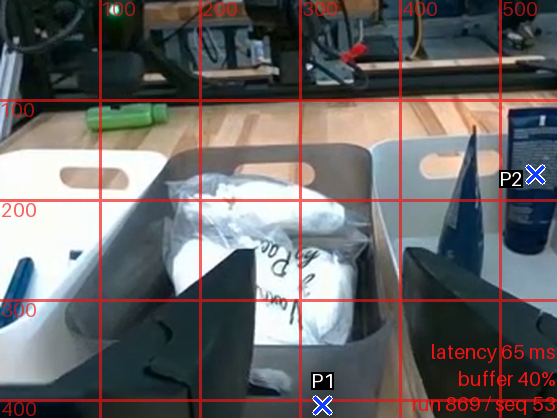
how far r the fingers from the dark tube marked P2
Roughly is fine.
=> 284 mm
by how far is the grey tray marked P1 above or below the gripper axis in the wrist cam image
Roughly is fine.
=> down by 98 mm
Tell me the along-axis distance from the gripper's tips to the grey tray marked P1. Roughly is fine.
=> 69 mm
